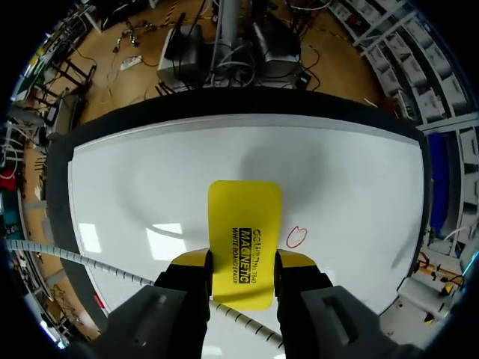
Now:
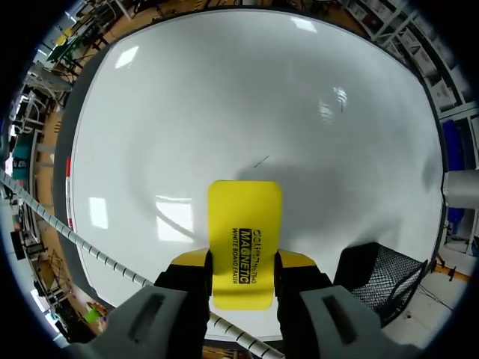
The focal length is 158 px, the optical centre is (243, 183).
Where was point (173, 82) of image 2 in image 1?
hidden
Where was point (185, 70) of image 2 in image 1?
hidden
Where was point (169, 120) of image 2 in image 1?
hidden
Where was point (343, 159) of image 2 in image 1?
hidden
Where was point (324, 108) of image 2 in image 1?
hidden
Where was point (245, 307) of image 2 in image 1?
moved
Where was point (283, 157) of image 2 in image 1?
hidden
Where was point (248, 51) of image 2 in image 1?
hidden
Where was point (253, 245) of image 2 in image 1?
moved
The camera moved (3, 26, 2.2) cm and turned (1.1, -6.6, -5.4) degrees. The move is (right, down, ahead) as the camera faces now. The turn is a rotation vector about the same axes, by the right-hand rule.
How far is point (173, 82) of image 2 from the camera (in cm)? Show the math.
Same point in image 1: hidden, so can't triangulate
Estimated depth ≈ 15.8 cm
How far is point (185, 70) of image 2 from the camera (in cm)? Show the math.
Same point in image 1: hidden, so can't triangulate
Estimated depth ≈ 15.8 cm
